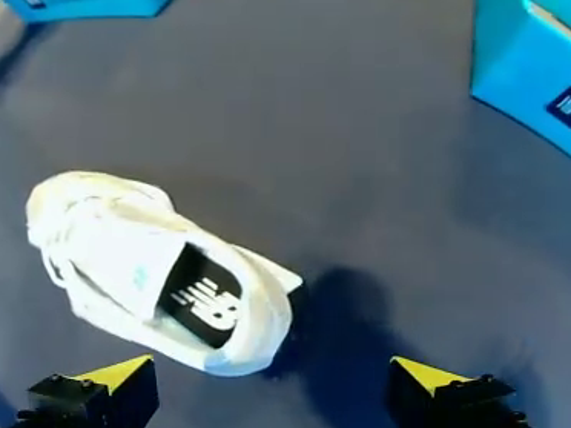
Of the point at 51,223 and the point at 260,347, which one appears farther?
the point at 51,223

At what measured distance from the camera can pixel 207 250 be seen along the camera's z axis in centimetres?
19.4

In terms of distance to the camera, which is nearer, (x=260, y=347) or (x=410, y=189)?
(x=260, y=347)

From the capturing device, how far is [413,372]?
91 mm

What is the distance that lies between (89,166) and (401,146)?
1.088 ft

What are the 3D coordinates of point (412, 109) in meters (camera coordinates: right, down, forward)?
(0.129, -0.109, 0.302)

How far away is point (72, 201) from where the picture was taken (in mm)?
228

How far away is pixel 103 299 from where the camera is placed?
189 millimetres

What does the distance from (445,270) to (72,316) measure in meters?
0.380

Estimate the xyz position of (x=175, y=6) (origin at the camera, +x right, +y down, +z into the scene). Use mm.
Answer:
(-145, -289, 359)

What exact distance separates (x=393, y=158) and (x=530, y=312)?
0.697 feet

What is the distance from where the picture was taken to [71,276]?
0.624 feet

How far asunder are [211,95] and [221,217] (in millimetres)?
133

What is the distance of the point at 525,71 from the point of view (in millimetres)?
223

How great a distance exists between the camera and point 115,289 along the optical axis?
0.190 meters

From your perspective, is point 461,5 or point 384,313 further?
point 461,5

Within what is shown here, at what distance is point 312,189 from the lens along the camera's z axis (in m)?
0.290
